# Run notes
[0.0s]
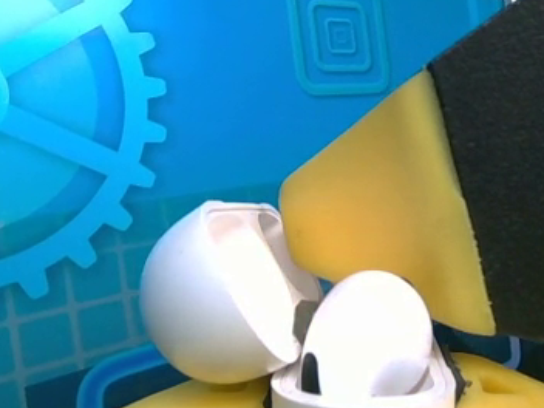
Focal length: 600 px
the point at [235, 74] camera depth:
20.4 inches
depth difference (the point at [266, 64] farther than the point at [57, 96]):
3.4 inches
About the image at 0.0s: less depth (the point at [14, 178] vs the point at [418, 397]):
the point at [418, 397]
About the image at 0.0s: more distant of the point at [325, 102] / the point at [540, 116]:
the point at [325, 102]
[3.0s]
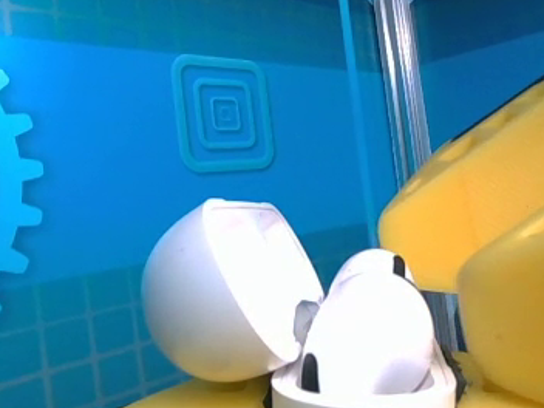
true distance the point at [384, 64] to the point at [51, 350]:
20.2 inches
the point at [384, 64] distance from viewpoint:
30.4 inches
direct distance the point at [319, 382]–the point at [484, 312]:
0.8 inches
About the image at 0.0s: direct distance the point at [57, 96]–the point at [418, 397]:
16.9 inches
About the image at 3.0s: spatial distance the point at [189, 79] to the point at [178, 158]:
3.1 inches
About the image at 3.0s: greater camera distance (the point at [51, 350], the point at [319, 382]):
the point at [51, 350]
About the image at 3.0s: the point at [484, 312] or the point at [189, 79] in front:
the point at [484, 312]
